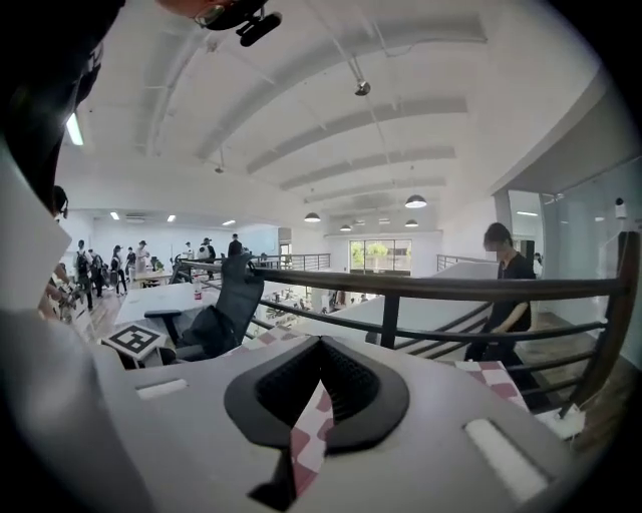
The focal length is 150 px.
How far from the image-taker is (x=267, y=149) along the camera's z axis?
302.8 cm

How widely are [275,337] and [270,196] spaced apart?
181.83 inches

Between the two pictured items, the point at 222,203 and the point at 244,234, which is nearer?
the point at 222,203

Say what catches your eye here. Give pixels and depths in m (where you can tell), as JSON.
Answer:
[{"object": "railing", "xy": [422, 288], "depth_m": 0.494}, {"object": "checkered cloth", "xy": [312, 431]}, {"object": "chair", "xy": [225, 307], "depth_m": 0.847}]

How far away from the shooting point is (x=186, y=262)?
2064mm

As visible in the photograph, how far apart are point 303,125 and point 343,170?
5.344 ft

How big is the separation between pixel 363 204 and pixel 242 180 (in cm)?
409.9

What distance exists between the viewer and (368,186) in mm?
4415

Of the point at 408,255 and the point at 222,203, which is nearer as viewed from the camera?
the point at 222,203

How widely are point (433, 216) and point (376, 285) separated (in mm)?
5560

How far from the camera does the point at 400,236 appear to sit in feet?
16.92

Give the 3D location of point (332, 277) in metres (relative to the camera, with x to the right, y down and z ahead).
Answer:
(0.051, 0.079, 0.691)

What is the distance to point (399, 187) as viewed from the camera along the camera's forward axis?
402.0 centimetres

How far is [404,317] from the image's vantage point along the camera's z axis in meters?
1.70

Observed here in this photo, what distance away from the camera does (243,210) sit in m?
3.87

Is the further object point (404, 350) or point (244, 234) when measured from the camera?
point (244, 234)

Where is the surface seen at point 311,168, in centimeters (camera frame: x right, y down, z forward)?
(-27.4, -252.9, 384.0)

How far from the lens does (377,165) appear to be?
340.4cm
